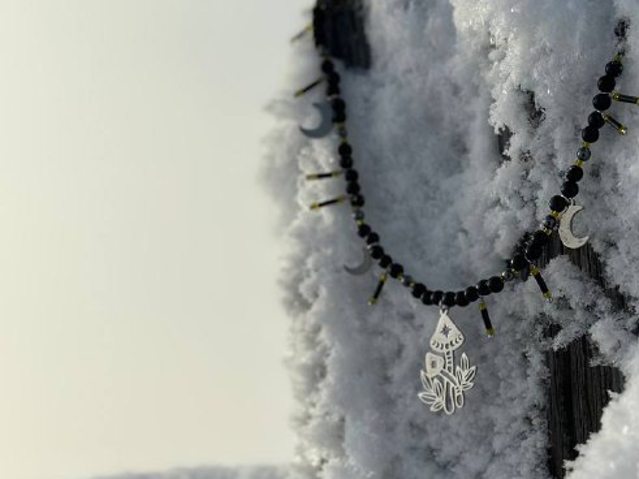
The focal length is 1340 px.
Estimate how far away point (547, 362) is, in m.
0.43
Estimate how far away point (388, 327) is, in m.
0.48
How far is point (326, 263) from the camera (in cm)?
49.7
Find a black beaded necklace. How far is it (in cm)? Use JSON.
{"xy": [527, 249], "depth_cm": 43.2}
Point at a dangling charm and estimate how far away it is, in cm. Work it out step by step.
Pixel: (444, 369)
Opposite edges: (445, 413), (447, 311)
Size in pixels = sqrt((447 - 445)^2 + (413 - 311)^2) = 102 px
Actual size: about 3.5 cm
Depth = focal length * actual size / size in pixels = 1340 * 3.5 / 102 = 46.0 cm
